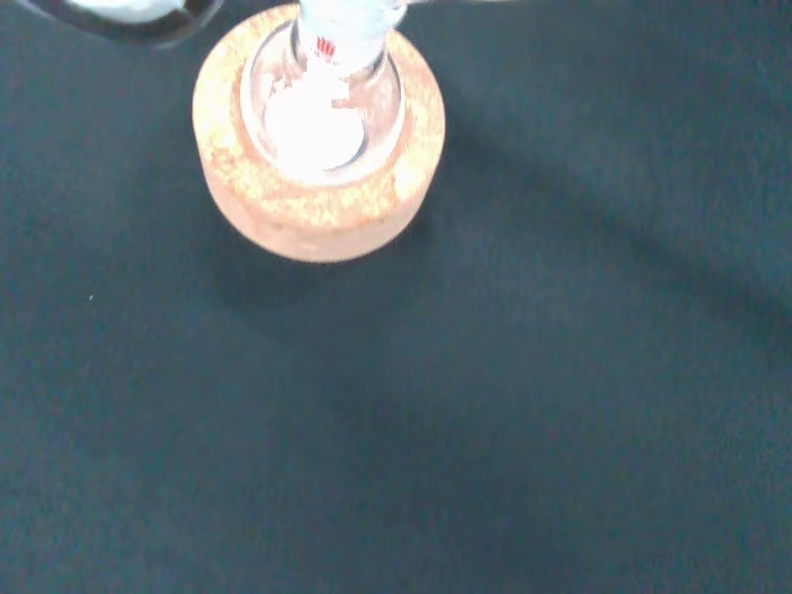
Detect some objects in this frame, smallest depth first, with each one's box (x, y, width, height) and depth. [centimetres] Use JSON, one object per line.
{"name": "clear glass flask", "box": [240, 0, 167, 186], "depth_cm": 21.9}
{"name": "round cork stand", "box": [193, 4, 253, 258], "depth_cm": 22.8}

